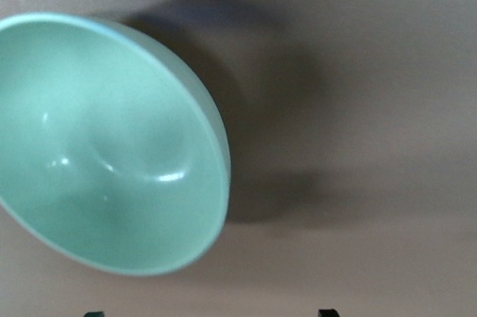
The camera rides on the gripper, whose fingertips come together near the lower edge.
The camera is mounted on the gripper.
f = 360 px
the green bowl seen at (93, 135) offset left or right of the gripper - 76 mm left
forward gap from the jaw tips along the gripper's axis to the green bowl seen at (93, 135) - 64 mm
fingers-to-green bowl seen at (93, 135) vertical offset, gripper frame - 82 mm up
